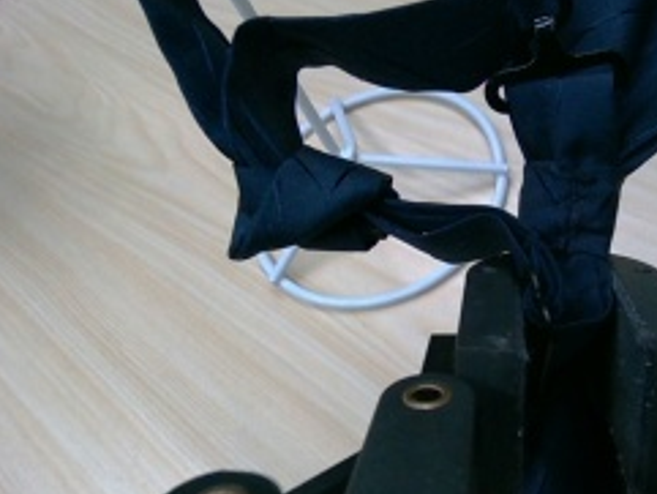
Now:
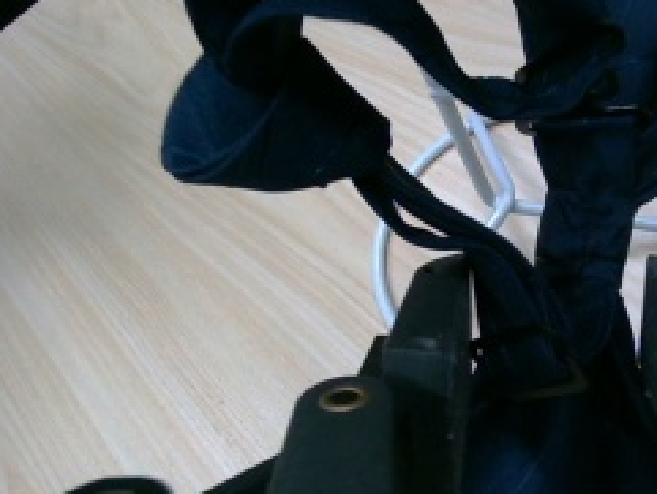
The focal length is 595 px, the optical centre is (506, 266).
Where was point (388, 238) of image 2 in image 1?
hidden
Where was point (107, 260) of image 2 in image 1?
[15, 244]
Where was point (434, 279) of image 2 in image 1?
on the gripper
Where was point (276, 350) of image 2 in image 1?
[167, 297]
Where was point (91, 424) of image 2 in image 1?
out of view
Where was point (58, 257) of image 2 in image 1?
out of view
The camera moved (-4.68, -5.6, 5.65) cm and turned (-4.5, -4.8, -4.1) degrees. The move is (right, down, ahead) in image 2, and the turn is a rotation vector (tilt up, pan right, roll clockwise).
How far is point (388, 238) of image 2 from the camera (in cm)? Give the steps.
Match in image 1: hidden, so can't triangulate
Depth ~ 26.5 cm
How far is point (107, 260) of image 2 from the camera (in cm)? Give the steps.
Match in image 1: (15, 244)
Lens distortion: small
With the camera's turn undone = (15, 244) rotated by (4.5, 4.8, 4.1) degrees = (94, 168)
Parallax in y = 168 - 260 = -92 px
Pixels from centre = 168 - 266 = -98 px
Depth = (focal length * move down - pixels from centre * move ahead) / parallax = (595 * (-5.6) - (-98) * 5.65) / (-92) = (-3332 - (-553.7)) / (-92) = -2778.3 / (-92) = 30.2 cm
